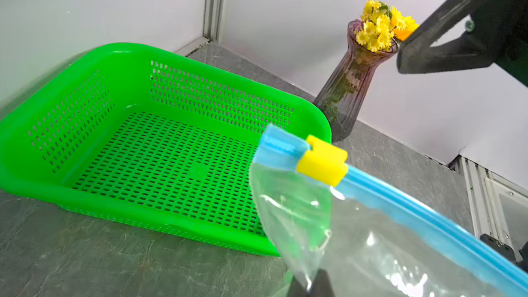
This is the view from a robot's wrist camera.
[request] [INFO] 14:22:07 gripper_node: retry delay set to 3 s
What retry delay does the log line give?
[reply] The log line gives a retry delay of 3 s.
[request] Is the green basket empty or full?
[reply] Empty
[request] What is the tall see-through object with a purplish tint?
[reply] A glass vase
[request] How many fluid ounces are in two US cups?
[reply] There are 16 US fluid ounces in two US cups.
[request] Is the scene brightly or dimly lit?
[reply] Brightly lit
[request] How far am I from the green basket at (71, 119), measured at the fingertips? Reply in plain English.
[reply] 405 mm away.
